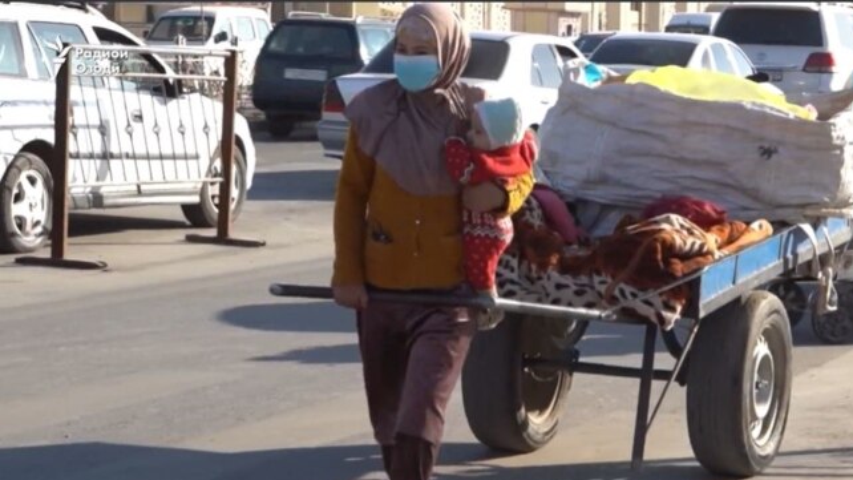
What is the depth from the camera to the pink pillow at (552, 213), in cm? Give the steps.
Edges: (540, 183), (572, 244)
Real span across the view ≈ 27.2 cm
Span in the image = √((572 − 540)² + (244 − 183)²) = 69 px
Focal length ≈ 1970 px
Distance from the camera = focal length × real span / span in the image = 1970 × 27.2 / 69 = 776.6 cm
